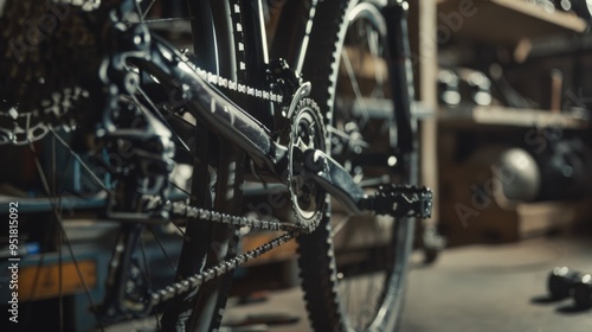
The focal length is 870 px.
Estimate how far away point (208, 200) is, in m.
0.99
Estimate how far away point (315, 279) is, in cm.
113.2
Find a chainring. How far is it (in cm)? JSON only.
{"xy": [302, 161], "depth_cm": 105.2}
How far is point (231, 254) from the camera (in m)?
0.99
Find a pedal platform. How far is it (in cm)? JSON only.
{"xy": [400, 202], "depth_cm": 118.2}
